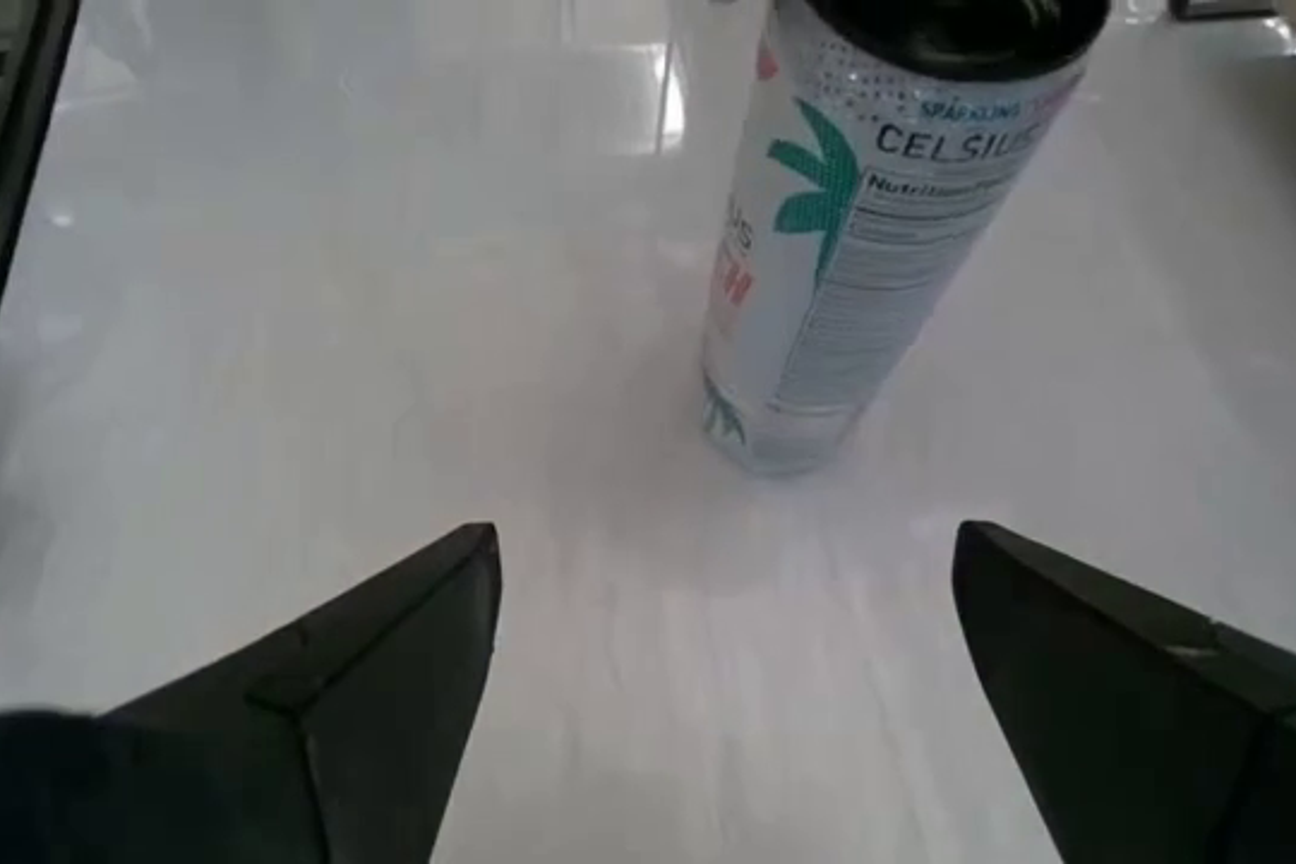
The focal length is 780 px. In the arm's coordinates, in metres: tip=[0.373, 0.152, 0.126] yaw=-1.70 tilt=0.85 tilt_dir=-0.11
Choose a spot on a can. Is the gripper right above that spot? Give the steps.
Can: pixel (913, 87)
Going straight down, the gripper lands at: (702, 706)
Gap right in the picture ~ 0.030 m
Gap up in the picture ~ 0.073 m
Picture right, in the arm's axes = (cos(yaw), sin(yaw)) = (cos(-1.70), sin(-1.70)) = (-0.129, -0.992)
Picture up, in the arm's axes = (-sin(yaw), cos(yaw)) = (0.992, -0.129)
Move = gap right * picture right + gap up * picture up = 0.030 * (-0.129, -0.992) + 0.073 * (0.992, -0.129) = (0.069, -0.039) m
Goal = tip + move = (0.373, 0.152) + (0.069, -0.039) = (0.442, 0.113) m
Length of the move = sqrt(0.069**2 + (-0.039)**2) = 0.079 m
Lined up (within 0.02 m)? 0.079 >= 0.02, so no
